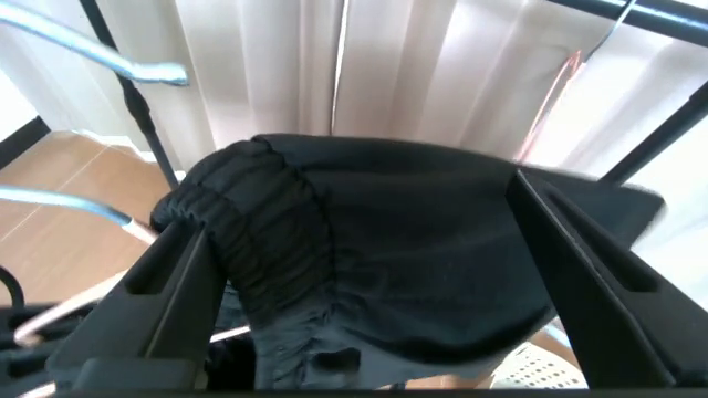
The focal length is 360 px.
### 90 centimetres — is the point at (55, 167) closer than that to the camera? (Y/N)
N

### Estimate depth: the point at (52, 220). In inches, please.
53.5 inches

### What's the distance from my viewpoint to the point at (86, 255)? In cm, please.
130.2 centimetres

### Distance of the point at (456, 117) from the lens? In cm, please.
72.7 centimetres

